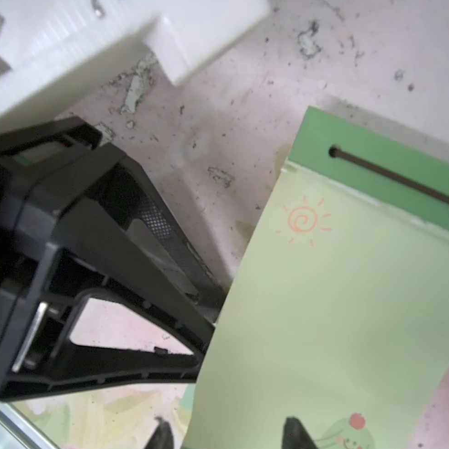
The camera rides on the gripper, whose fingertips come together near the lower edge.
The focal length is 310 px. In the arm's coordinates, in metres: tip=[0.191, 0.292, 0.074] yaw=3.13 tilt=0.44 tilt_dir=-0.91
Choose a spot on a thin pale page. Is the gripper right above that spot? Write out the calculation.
Thin pale page: pixel (364, 294)
Going straight down, the gripper lands at: (261, 357)
Error right in the image ≈ 0.044 m
Error up in the image ≈ 0.036 m
Image right, in the arm's axes = (cos(yaw), sin(yaw)) = (cos(3.13), sin(3.13)) = (-1.000, 0.012)
Image up, in the arm's axes = (-sin(yaw), cos(yaw)) = (-0.012, -1.000)
Move = error right * image right + error up * image up = 0.044 * (-1.000, 0.012) + 0.036 * (-0.012, -1.000) = (-0.044, -0.035) m
New position = tip + move = (0.191, 0.292) + (-0.044, -0.035) = (0.147, 0.257) m
Length of the move = sqrt((-0.044)^2 + (-0.035)^2) = 0.056 m
Lined up (within 0.02 m)? 0.056 >= 0.02, so no
